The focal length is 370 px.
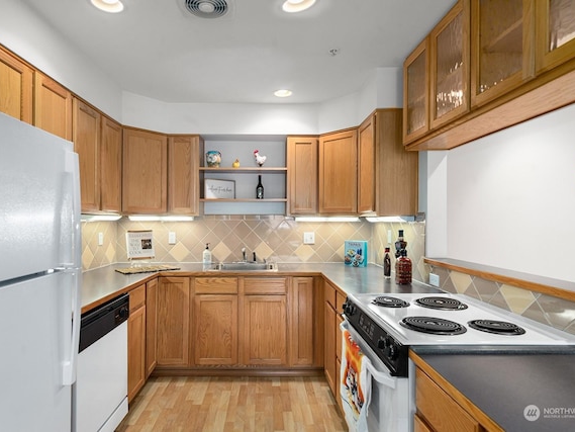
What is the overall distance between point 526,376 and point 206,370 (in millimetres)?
2663

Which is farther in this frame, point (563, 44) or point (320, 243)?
point (320, 243)

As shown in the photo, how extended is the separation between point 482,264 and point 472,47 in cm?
139

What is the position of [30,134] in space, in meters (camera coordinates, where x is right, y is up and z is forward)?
(-0.85, 0.27, 1.19)

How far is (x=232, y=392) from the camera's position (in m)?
2.88

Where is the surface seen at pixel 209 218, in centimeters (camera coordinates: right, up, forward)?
(-80, -2, 374)

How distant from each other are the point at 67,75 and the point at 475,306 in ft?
9.11

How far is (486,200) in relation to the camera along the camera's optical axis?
2.46 m

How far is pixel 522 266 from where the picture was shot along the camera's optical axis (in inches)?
91.0

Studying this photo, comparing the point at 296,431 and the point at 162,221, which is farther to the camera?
the point at 162,221

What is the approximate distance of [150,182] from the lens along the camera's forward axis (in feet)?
10.9

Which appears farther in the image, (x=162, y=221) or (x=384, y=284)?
(x=162, y=221)

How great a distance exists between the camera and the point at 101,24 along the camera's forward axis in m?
2.11

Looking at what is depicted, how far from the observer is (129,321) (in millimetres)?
2513

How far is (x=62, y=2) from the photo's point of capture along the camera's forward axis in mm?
1893

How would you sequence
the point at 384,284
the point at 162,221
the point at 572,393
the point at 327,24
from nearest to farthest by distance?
the point at 572,393
the point at 327,24
the point at 384,284
the point at 162,221

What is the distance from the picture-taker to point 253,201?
363 cm

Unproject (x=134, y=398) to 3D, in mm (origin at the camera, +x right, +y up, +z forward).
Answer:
(-1153, -1374, 2736)

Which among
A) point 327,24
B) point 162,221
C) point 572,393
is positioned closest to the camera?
point 572,393

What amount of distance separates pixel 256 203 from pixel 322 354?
160 cm

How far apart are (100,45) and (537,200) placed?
2.94 meters

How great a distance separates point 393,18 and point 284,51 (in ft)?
2.37

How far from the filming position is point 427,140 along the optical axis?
2196 millimetres
